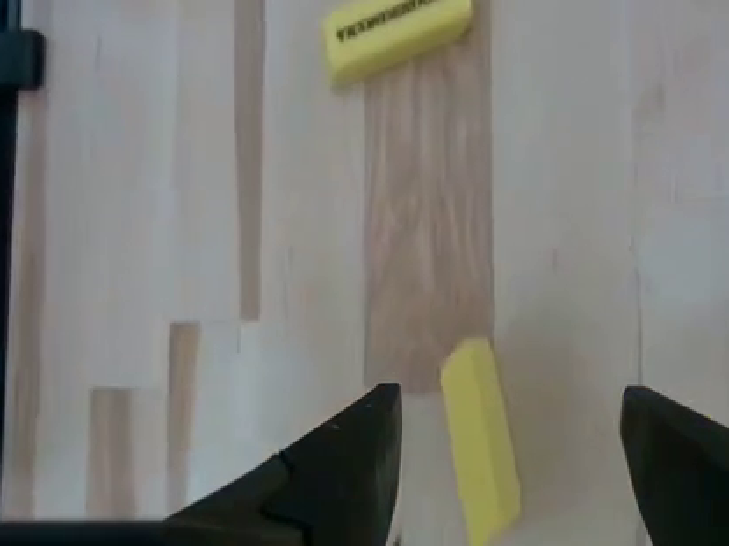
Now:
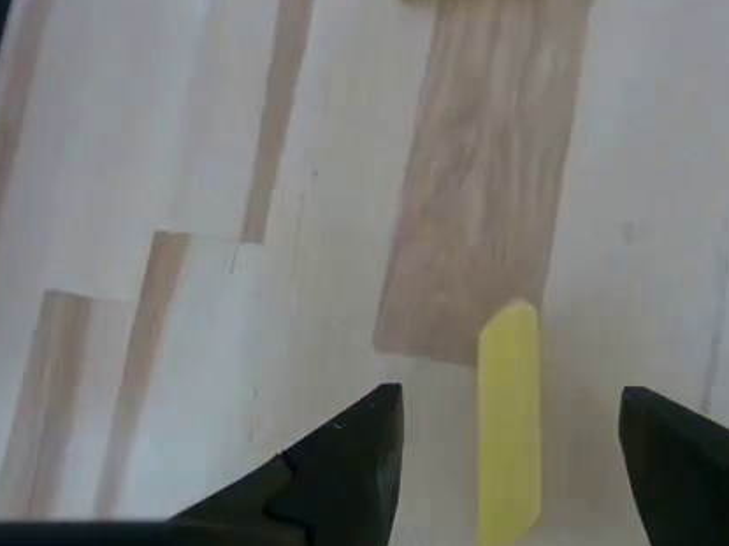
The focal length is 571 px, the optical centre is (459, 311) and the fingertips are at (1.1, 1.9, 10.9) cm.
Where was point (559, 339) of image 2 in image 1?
[512, 361]
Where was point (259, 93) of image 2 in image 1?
[232, 192]
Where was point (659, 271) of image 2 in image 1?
[583, 289]
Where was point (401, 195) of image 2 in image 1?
[364, 262]
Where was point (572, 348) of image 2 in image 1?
[522, 368]
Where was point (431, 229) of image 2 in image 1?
[393, 286]
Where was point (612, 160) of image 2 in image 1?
[530, 202]
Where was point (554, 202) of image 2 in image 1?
[489, 246]
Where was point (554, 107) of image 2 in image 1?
[475, 166]
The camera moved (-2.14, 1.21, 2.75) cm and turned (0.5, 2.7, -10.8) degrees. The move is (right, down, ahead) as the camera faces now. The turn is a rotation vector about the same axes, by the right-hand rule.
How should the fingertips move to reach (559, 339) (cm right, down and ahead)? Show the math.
Match in image 1: (512, 361)
Lens distortion: small
Corrected for the turn = (512, 361) rotated by (-0.5, -2.7, 10.8) degrees = (474, 372)
Parallax in x = 474 - 559 = -85 px
Pixels from centre = 474 - 459 = 15 px
Depth = (focal length * move right - pixels from centre * move ahead) / parallax = (571 * (-2.14) - 15 * 2.75) / (-85) = (-1221.94 - 41.25) / (-85) = -1263.19 / (-85) = 14.9 cm
Right of the camera = (x - centre x) * depth / focal length = (559 - 459) * 14.9 / 571 = 2.6 cm
Down from the camera = (y - centre y) * depth / focal length = (339 - 311) * 14.9 / 571 = 0.7 cm
From the fingertips = (right, down, depth) - fingertips = (2.6, 0.7, 14.9) - (1.1, 1.9, 10.9) = (1.5, -1.2, 4.0) cm
Would the fingertips close on that exact spot? no
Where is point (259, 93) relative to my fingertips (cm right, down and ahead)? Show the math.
Match in image 1: (232, 192)
Lens distortion: small
Corrected for the turn = (232, 192) rotated by (-0.5, -2.7, 10.8) degrees = (227, 151)
Parallax in y = 151 - 93 = 58 px
Pixels from centre = 151 - 311 = -160 px
Depth = (focal length * move down - pixels from centre * move ahead) / parallax = (571 * 1.21 - (-160) * 2.75) / 58 = (690.91 - (-440)) / 58 = 1130.91 / 58 = 19.5 cm
Right of the camera = (x - centre x) * depth / focal length = (259 - 459) * 19.5 / 571 = -6.8 cm
Down from the camera = (y - centre y) * depth / focal length = (93 - 311) * 19.5 / 571 = -7.4 cm
From the fingertips = (right, down, depth) - fingertips = (-6.8, -7.4, 19.5) - (1.1, 1.9, 10.9) = (-7.9, -9.3, 8.6) cm
Would the fingertips close on that exact spot? no
